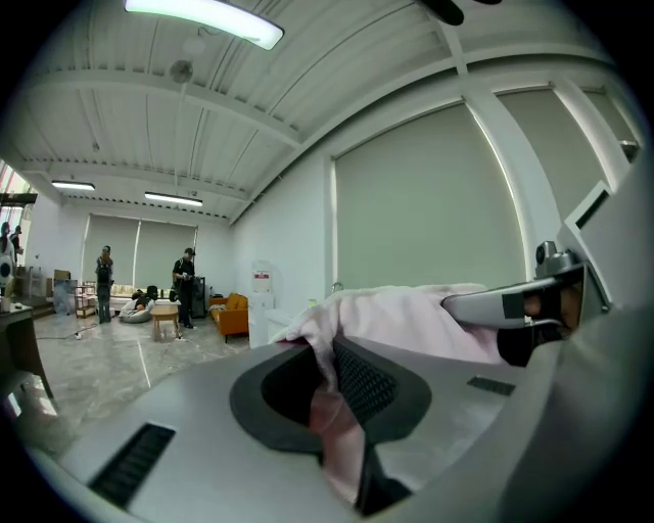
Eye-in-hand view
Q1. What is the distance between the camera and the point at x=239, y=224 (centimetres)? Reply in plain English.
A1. Along the camera's viewing axis, the point at x=239, y=224 is 401.7 cm out.

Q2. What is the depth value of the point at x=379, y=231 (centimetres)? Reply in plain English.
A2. The point at x=379, y=231 has a depth from the camera of 131.5 cm.

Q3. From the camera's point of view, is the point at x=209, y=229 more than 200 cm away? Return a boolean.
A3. True

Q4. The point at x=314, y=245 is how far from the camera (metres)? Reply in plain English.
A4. The camera sees the point at x=314, y=245 at a depth of 1.652 m.

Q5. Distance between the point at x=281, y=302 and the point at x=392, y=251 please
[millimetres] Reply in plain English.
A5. The direct distance between the point at x=281, y=302 and the point at x=392, y=251 works out to 1573 mm.

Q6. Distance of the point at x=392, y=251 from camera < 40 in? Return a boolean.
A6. False

